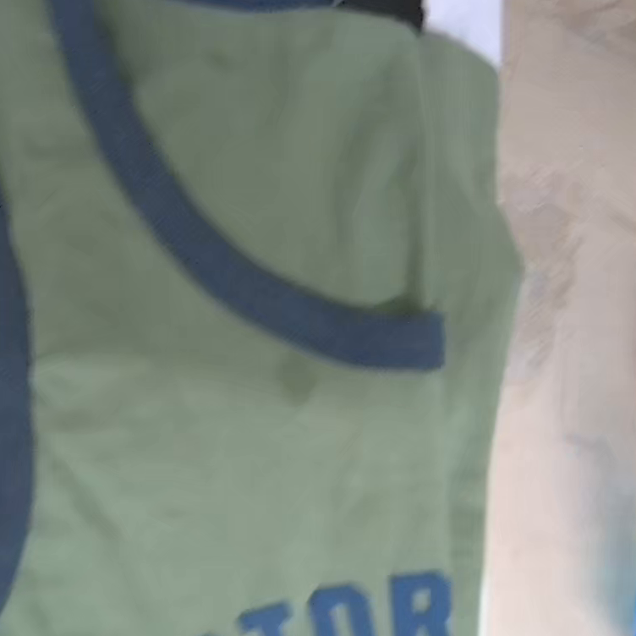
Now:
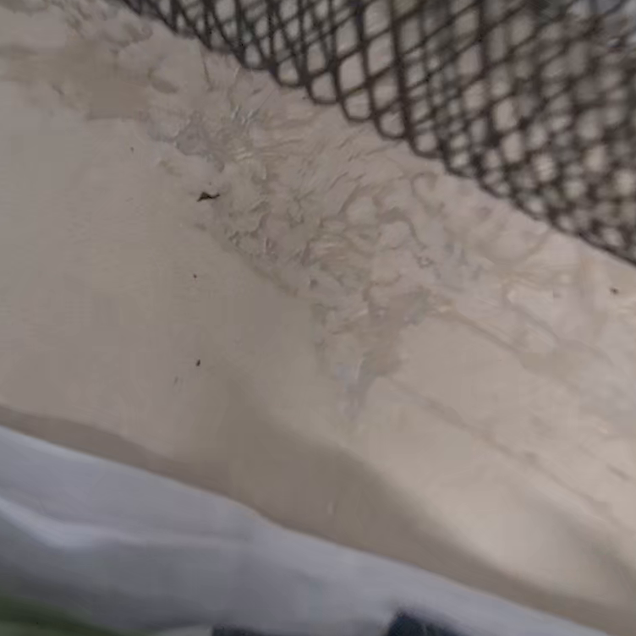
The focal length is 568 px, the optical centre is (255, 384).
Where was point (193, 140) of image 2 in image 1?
out of view
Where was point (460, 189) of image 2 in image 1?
out of view
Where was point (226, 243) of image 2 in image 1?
out of view
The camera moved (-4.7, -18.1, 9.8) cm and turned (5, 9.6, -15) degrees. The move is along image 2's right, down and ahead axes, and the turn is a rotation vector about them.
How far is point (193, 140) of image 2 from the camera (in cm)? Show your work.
In image 1: out of view, so can't triangulate
Depth ≈ 15.9 cm
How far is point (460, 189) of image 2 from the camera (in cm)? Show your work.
In image 1: out of view, so can't triangulate
Depth ≈ 16.6 cm
